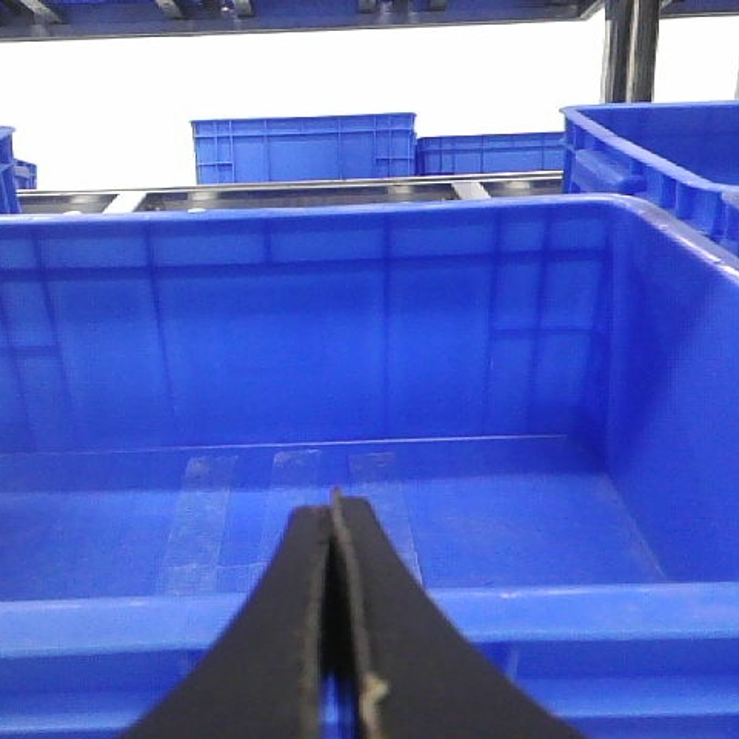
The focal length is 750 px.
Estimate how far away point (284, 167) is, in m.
1.178
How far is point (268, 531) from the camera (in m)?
0.408
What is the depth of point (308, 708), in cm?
6.6
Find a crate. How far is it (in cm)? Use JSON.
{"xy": [330, 147], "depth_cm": 117.0}
